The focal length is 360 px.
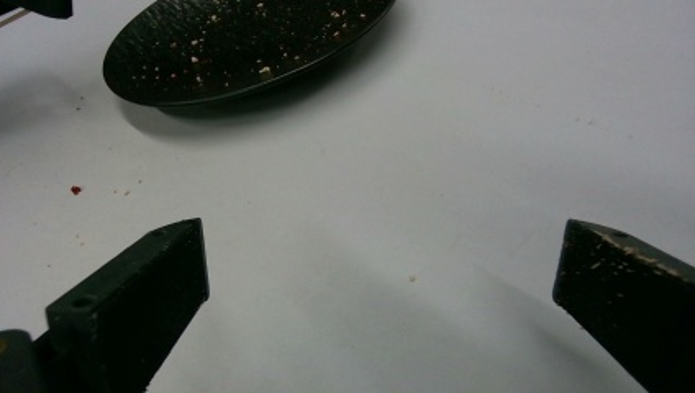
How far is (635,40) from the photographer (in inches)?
6.99

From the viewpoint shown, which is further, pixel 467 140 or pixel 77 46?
pixel 77 46

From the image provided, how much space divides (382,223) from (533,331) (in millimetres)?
62

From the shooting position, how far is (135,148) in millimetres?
210

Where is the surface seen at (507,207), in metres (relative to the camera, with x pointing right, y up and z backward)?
(0.061, -0.004, -0.134)

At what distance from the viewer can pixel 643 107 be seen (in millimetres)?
150

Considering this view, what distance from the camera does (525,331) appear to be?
0.107 metres

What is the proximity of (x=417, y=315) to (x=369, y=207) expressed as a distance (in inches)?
1.92

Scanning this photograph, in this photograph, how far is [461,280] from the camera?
12.0 cm

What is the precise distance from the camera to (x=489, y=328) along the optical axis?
4.31 inches

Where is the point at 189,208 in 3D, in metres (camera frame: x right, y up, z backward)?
(-0.075, -0.006, -0.169)

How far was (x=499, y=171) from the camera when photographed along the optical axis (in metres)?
0.146

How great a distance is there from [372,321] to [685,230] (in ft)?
0.348

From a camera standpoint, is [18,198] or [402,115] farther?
[18,198]

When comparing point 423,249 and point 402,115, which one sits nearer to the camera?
point 423,249

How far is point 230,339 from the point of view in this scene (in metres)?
0.125

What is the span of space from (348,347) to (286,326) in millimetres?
24

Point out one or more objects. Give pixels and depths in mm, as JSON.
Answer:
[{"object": "plate", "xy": [246, 41], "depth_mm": 245}]
